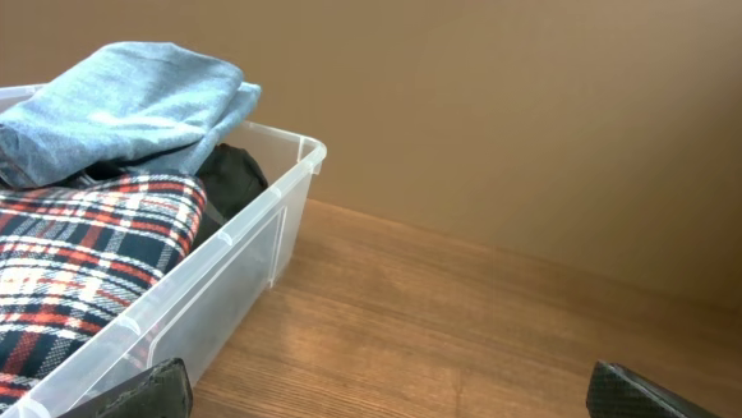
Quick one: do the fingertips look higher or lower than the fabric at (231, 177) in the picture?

lower

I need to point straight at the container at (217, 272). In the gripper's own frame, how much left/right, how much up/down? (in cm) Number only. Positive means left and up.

[10.5, -5.0]

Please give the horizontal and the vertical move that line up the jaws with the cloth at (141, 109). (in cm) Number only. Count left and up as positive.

[23.9, 1.4]

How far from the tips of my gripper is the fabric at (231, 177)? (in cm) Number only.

34.9

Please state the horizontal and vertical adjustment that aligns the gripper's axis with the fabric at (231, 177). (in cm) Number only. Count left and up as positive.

[16.2, -4.8]

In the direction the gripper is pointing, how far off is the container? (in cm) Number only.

13.1

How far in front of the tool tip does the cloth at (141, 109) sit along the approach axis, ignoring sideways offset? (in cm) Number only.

31.3

